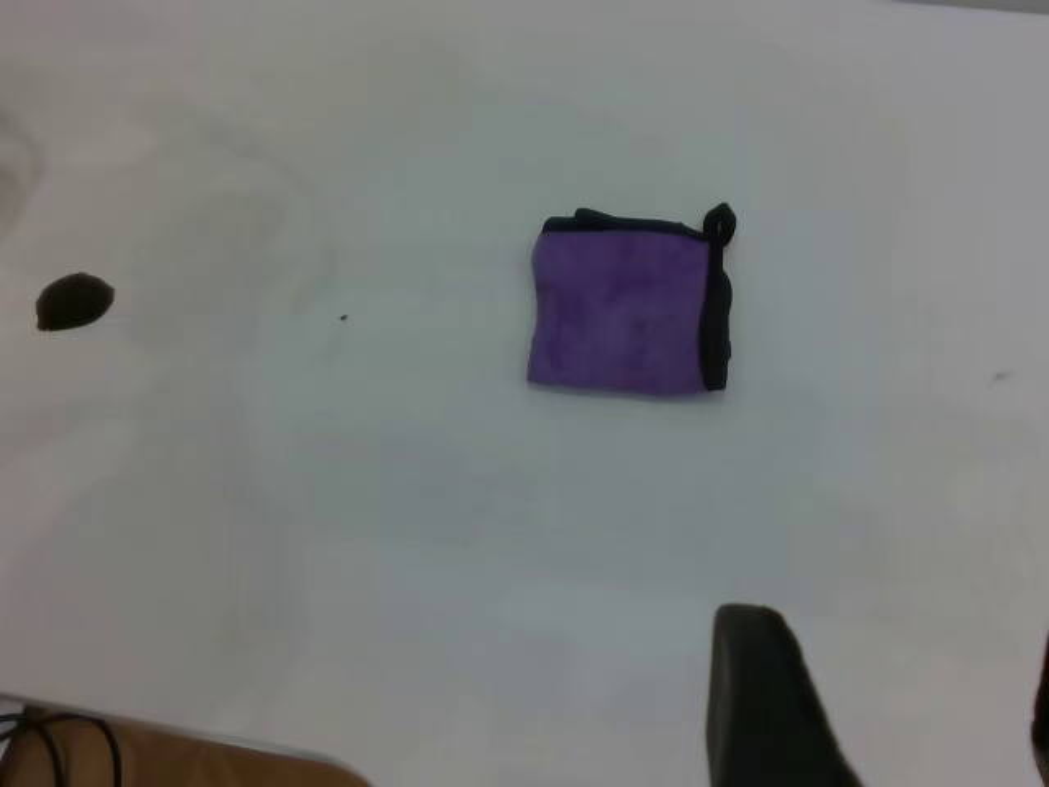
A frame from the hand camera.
Does the width of the stain at [77, 299] exceed 6 cm? Yes or no?
no

What's the distance to the stain at [77, 299] from the camera position in cm?
60.4

I'd like the distance from the camera to the black edging at [718, 225]. I need it in cm.
61.1

